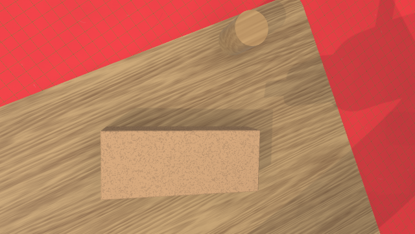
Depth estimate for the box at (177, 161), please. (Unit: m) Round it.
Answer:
0.26 meters
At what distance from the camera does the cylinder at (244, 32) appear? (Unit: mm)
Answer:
244 millimeters
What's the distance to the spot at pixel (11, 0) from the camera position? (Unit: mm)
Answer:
253 millimeters
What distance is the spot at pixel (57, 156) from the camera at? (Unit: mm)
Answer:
269 millimeters
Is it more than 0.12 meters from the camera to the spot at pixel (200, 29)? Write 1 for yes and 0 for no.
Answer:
1
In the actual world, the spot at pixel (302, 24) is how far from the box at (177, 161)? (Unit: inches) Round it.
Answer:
8 inches
